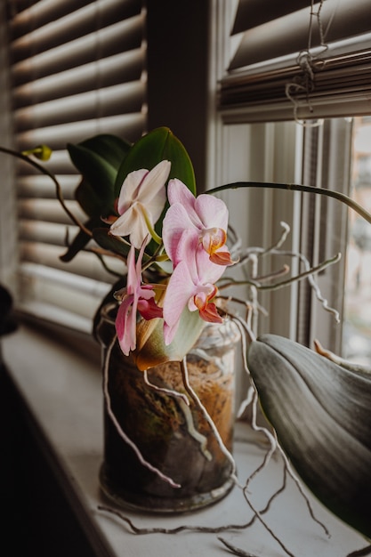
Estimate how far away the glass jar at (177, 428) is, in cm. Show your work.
Edge pixels: (206, 326), (206, 507)
Physical size ≈ 20.4 cm
Apparent size = 507 - 326 = 181 px
Focal length ≈ 610 px
Distance = focal length × physical size / apparent size = 610 × 20.4 / 181 = 68.8 cm
